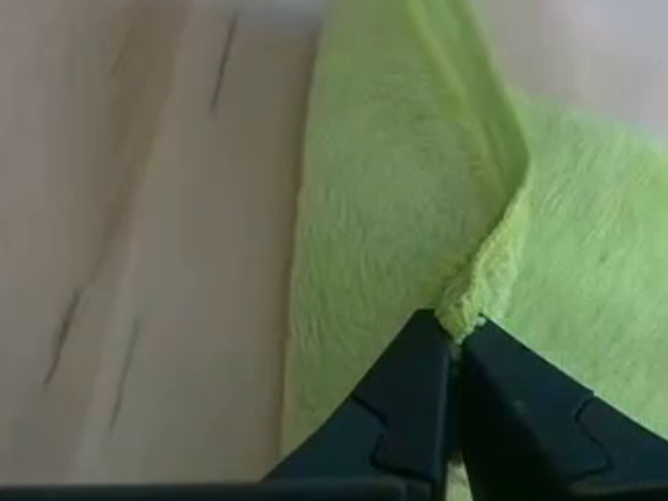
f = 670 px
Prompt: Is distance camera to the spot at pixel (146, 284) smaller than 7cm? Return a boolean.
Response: false

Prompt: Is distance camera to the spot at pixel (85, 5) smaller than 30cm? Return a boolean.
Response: true

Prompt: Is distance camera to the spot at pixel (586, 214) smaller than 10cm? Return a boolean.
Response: false

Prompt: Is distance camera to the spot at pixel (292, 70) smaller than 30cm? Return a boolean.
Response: true

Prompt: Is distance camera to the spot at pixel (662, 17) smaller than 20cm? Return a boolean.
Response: false

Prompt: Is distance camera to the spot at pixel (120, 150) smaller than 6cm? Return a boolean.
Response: false

